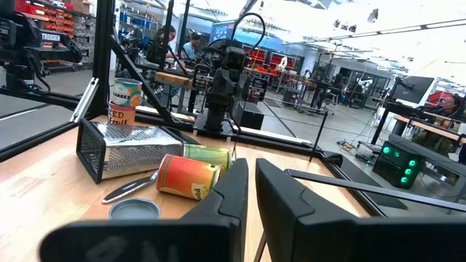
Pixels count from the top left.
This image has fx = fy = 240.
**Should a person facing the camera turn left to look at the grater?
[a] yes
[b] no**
b

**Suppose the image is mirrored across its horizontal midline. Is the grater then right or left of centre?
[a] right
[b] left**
b

